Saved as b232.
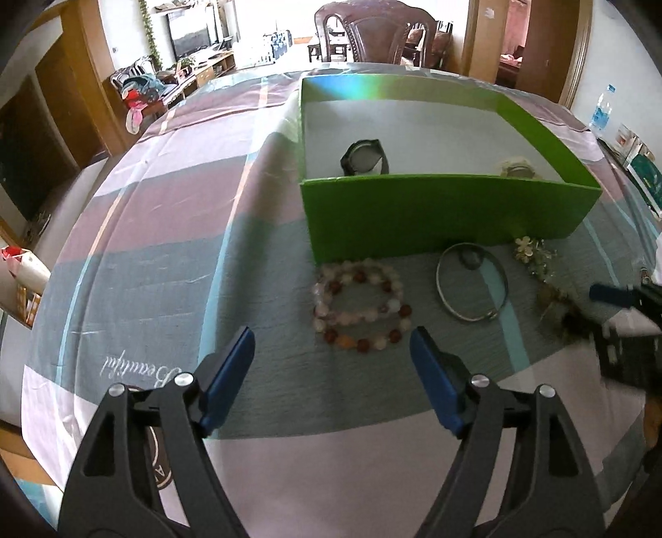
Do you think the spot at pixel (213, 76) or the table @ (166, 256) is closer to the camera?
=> the table @ (166, 256)
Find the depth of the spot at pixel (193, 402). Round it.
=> around 0.06 m
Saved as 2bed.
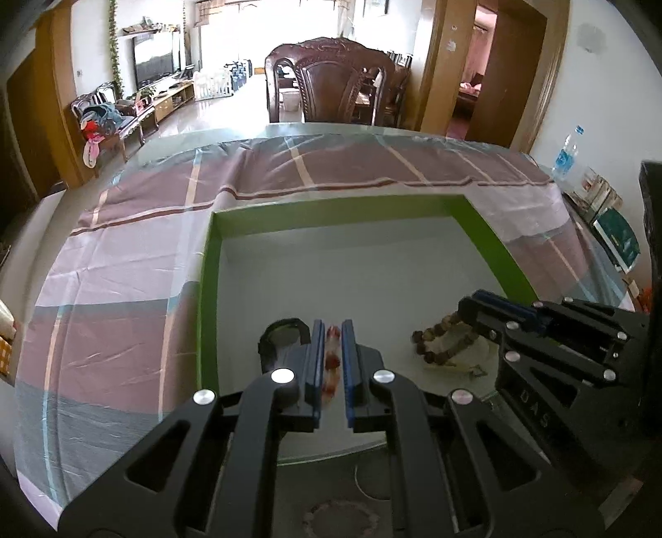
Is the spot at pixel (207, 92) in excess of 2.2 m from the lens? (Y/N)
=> Y
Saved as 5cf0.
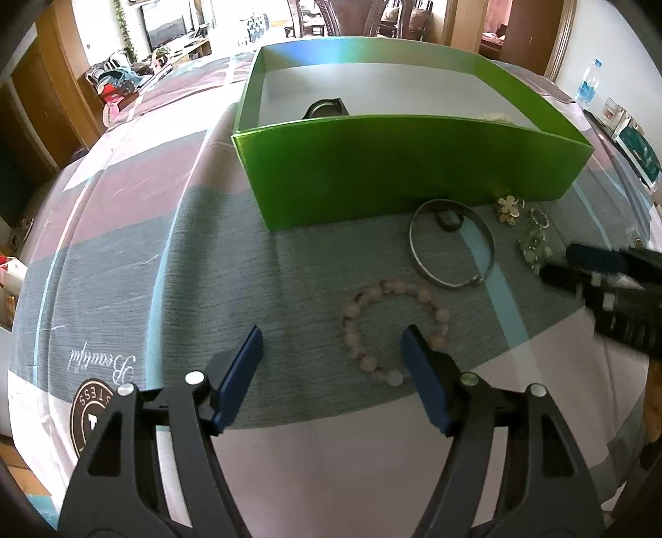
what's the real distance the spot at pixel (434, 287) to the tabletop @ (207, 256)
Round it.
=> around 0.14 m
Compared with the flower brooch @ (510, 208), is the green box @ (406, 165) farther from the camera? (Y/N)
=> N
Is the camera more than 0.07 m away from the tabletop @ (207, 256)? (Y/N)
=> Y
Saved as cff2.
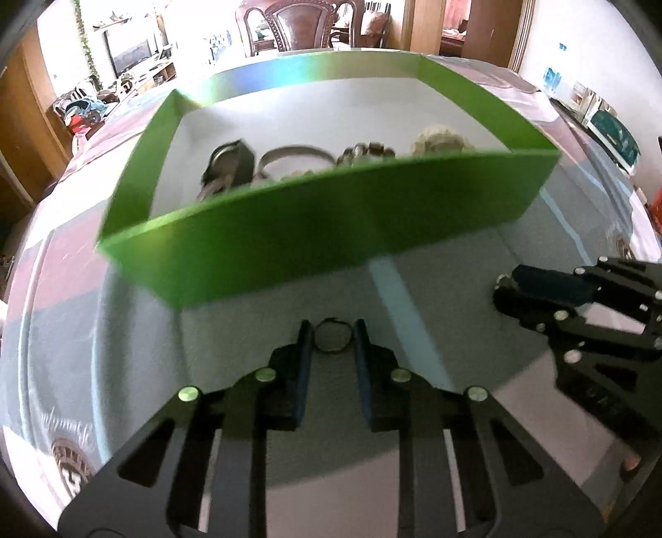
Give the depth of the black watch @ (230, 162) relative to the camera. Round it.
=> around 0.16 m
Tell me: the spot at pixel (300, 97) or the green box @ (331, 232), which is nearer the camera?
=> the green box @ (331, 232)
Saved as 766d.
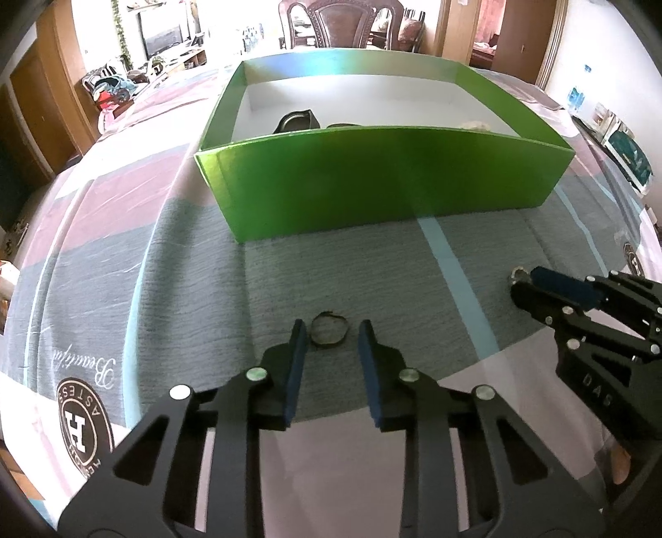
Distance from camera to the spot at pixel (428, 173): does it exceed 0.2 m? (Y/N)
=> N
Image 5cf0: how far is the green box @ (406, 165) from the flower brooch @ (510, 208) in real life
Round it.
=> around 0.10 m
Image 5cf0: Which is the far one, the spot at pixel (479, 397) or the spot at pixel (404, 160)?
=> the spot at pixel (404, 160)
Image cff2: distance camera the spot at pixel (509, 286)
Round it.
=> around 0.13 m
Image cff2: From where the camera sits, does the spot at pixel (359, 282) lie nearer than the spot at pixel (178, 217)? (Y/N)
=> N
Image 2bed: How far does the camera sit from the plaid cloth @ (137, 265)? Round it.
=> around 0.25 m
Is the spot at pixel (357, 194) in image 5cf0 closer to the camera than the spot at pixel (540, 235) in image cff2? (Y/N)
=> Y
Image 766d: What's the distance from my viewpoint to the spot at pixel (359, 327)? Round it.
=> around 0.13 m
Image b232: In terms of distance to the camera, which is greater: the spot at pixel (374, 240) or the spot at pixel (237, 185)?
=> the spot at pixel (237, 185)
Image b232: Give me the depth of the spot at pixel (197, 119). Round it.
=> around 0.35 m
